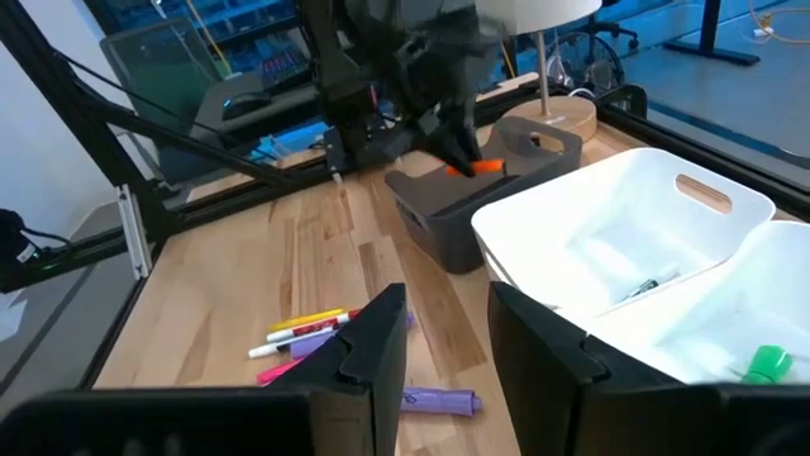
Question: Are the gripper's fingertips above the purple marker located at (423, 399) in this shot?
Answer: Yes.

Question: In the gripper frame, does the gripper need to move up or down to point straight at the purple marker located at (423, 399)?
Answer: Down.

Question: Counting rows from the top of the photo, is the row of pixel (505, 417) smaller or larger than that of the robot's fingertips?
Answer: Larger.

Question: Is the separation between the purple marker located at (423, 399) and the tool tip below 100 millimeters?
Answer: No.

